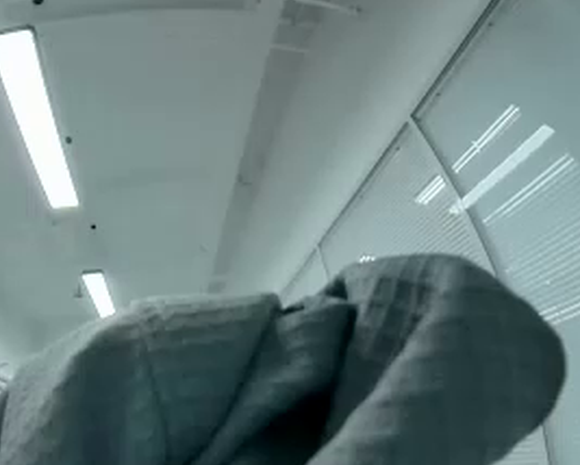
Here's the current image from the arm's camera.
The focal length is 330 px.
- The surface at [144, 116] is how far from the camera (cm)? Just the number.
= 229.4
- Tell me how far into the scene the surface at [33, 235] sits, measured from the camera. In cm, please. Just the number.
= 257.3
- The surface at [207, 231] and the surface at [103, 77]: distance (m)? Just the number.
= 1.980
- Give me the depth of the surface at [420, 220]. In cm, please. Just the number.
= 158.6
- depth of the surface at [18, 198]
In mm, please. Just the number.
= 2214
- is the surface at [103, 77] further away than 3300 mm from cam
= Nope
